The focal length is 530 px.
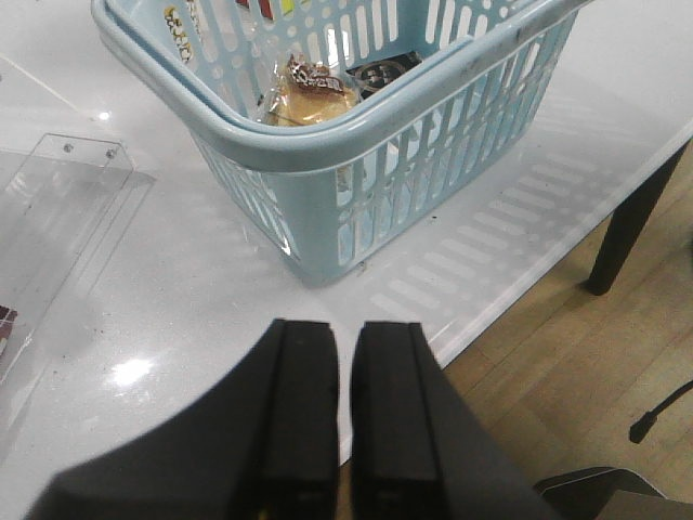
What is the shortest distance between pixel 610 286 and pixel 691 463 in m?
0.38

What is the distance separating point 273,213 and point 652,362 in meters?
1.08

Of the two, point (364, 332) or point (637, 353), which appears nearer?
point (364, 332)

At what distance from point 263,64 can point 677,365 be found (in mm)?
1105

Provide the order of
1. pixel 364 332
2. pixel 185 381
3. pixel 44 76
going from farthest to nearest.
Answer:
pixel 44 76
pixel 185 381
pixel 364 332

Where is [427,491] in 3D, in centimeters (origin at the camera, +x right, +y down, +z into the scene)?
(1.0, 3.3, 6.9)

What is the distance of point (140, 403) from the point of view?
1.209ft

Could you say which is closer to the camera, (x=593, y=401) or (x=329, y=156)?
(x=329, y=156)

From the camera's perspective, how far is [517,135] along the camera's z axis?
0.46m

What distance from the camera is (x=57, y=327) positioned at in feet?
1.33

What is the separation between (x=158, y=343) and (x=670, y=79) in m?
0.53

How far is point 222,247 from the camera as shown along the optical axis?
1.444 feet

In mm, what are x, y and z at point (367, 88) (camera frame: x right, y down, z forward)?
(19, -136, 491)

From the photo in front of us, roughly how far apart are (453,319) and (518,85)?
17.4 centimetres

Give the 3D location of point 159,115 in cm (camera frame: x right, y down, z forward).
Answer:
(-19.0, -12.2, 53.9)

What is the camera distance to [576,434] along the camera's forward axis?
3.485 feet

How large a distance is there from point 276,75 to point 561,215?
0.26 meters

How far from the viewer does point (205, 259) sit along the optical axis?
1.424 ft

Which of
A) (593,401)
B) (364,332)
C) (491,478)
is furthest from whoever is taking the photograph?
(593,401)

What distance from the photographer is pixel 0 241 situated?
18.03 inches

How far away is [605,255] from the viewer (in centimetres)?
110.8

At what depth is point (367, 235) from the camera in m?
0.39
